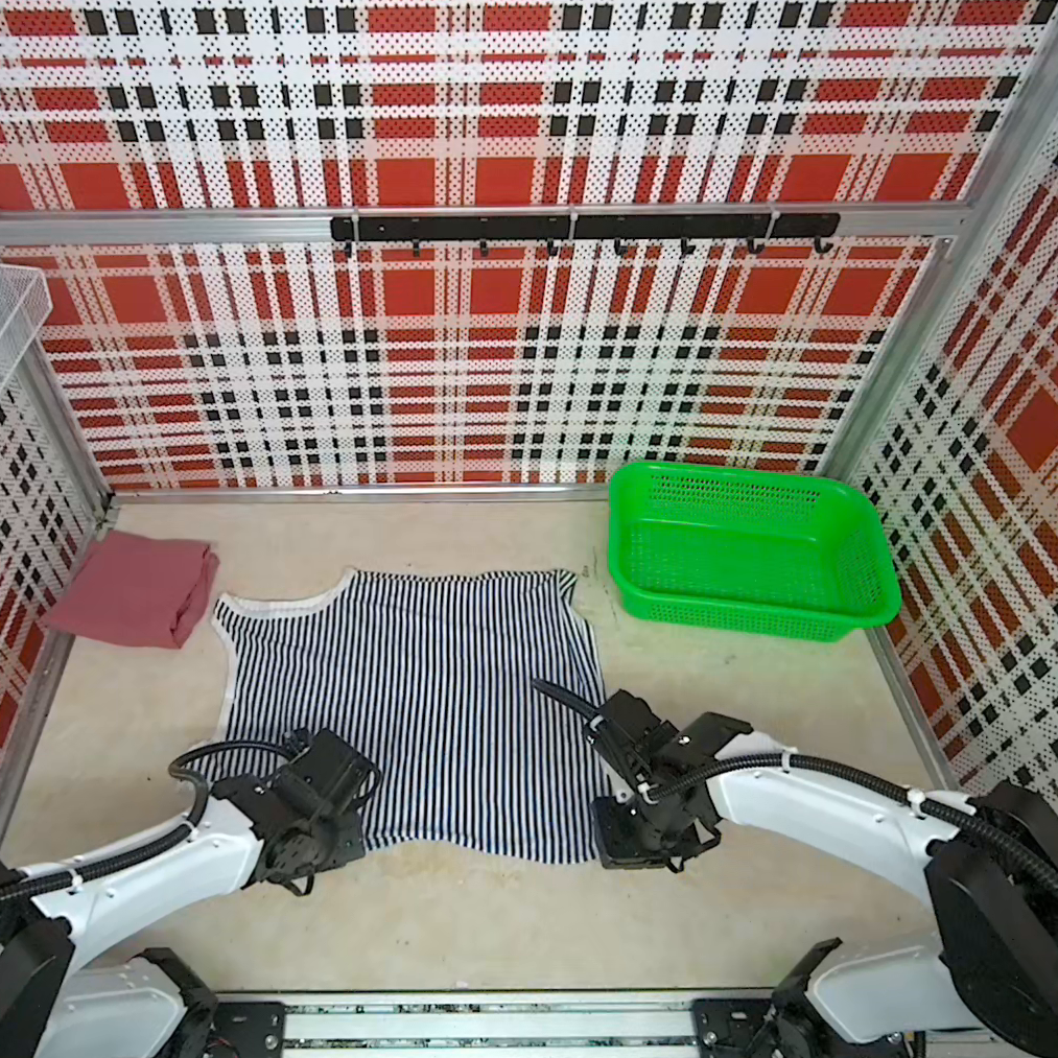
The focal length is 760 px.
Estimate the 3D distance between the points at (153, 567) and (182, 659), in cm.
15.9
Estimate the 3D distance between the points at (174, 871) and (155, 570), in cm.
65.5
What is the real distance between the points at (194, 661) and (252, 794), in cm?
43.9
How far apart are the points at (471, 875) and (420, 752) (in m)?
0.16
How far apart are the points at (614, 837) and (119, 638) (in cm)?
69.3
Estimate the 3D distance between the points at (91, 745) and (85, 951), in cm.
54.2
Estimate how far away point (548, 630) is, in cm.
106.1
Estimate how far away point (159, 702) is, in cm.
101.6
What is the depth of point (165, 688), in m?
1.02
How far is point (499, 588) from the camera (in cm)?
110.4
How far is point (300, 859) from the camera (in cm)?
65.6
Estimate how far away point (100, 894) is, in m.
0.48
